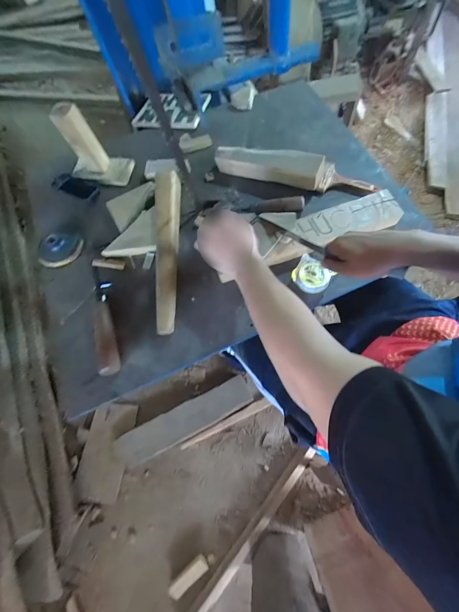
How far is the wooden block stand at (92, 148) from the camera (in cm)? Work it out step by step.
Edges: (49, 112), (126, 186)
Physical span ≈ 23.4 cm
Span in pixels = √((126 - 49)² + (186 - 112)²) = 107 px
Focal length ≈ 270 px
Depth = focal length · physical span / span in pixels = 270 · 23.4 / 107 = 59.0 cm
